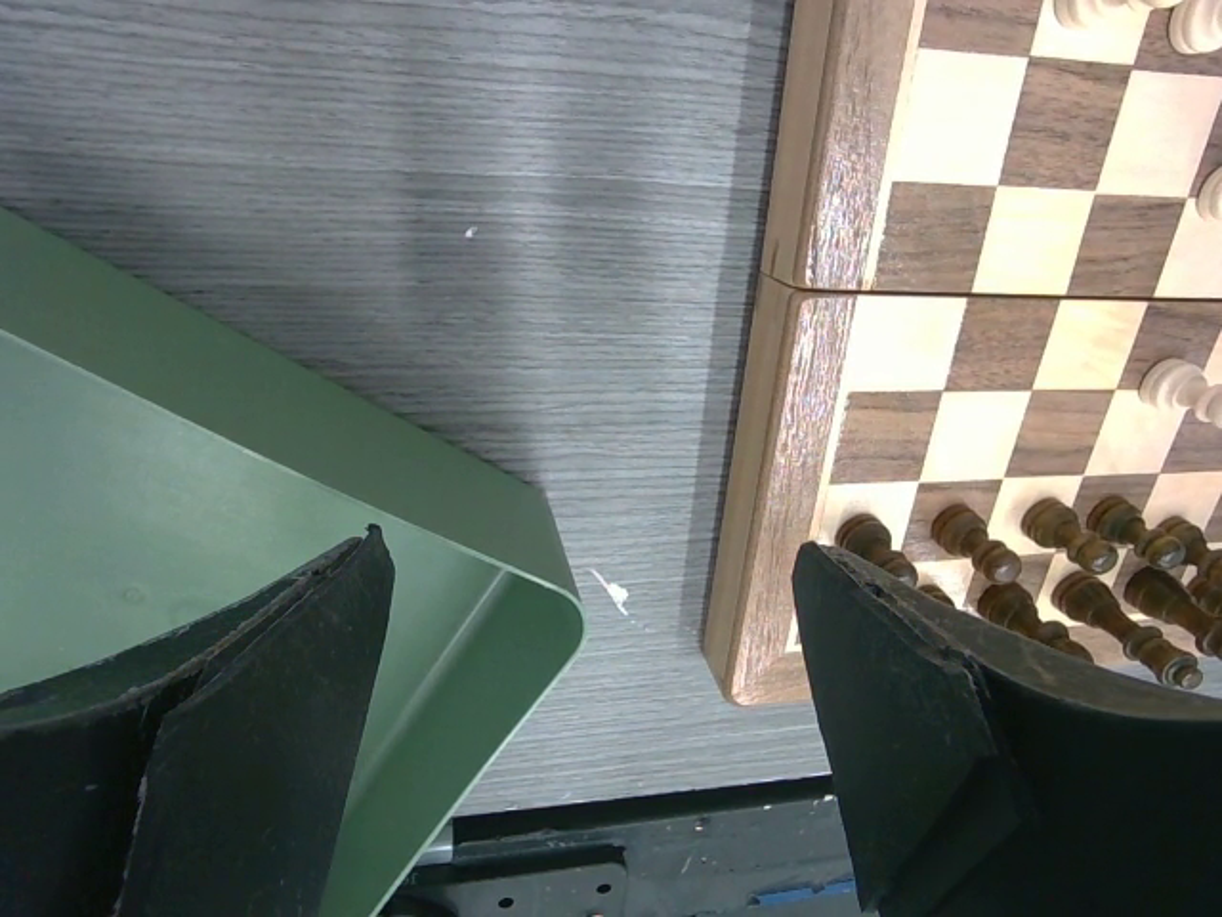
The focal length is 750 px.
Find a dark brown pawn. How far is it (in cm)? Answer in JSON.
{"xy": [1117, 520], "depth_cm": 24.4}
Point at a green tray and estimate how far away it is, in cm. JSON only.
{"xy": [180, 467], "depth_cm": 20.8}
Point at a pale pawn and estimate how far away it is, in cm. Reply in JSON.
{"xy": [1173, 386], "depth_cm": 22.2}
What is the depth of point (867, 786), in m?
0.110
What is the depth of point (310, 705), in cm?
10.7
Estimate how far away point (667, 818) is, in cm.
30.9
